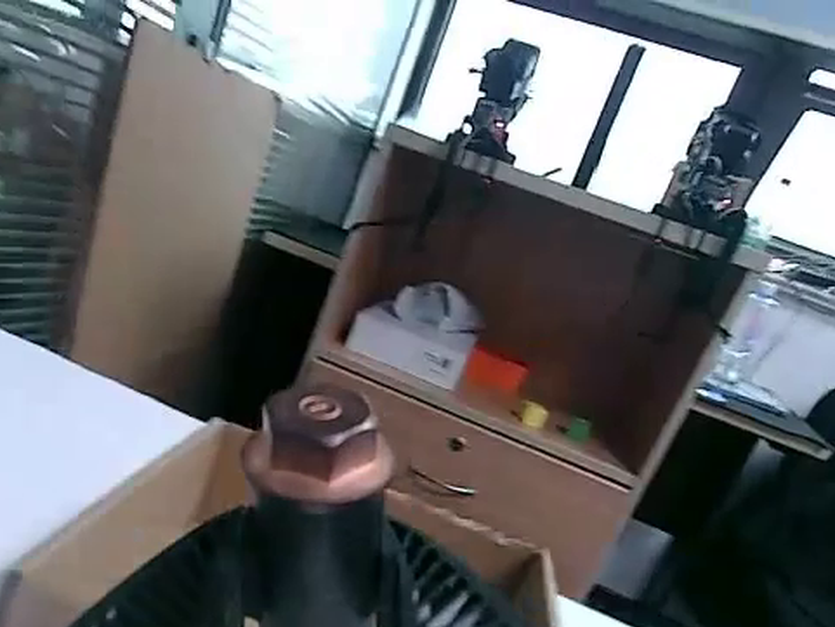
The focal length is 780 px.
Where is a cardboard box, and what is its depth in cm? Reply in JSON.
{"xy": [434, 355], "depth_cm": 108.0}
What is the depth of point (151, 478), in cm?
26.2
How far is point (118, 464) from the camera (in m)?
0.368
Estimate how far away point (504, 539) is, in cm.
31.6
